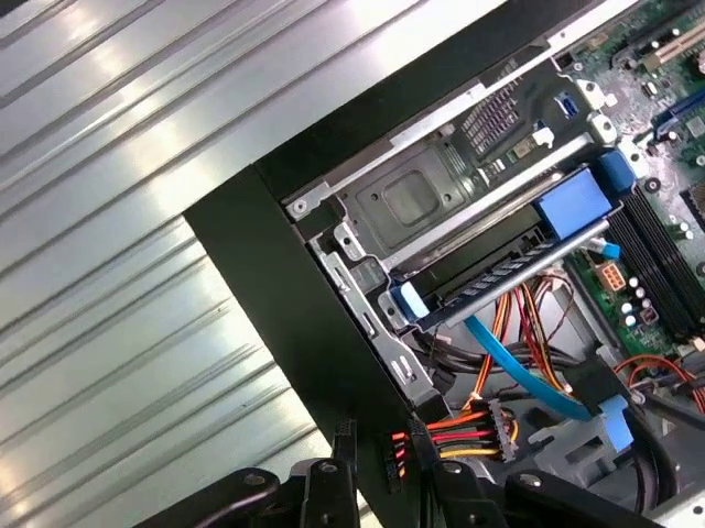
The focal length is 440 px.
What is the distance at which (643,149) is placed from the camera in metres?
0.327

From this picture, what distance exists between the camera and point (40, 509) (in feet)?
1.157

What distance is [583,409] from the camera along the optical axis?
0.611ft

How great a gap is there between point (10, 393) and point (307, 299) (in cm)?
32.6

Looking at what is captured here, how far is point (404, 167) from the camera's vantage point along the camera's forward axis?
1.129 ft

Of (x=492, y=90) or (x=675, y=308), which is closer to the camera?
(x=492, y=90)

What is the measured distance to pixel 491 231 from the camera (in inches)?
7.67

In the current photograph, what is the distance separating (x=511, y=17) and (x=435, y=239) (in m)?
0.094

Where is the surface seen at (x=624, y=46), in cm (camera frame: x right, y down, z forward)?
(20.3, -16.7, 32.2)

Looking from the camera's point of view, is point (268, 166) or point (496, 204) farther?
point (496, 204)

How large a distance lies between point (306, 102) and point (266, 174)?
0.645 ft

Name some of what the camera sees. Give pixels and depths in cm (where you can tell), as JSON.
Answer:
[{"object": "black power connector", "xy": [397, 452], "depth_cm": 17.2}, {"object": "bare metal tray", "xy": [420, 198], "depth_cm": 34.5}, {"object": "looping blue data cable", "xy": [517, 363]}]

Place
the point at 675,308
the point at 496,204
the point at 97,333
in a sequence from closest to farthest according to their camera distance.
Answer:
the point at 496,204
the point at 675,308
the point at 97,333

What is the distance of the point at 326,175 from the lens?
7.04 inches

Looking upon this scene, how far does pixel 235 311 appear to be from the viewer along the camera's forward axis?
1.150 ft

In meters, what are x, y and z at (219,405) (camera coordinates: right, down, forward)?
(-0.108, 0.110, 0.351)

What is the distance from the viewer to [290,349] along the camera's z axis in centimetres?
17.6

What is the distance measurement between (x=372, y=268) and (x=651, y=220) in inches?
9.89
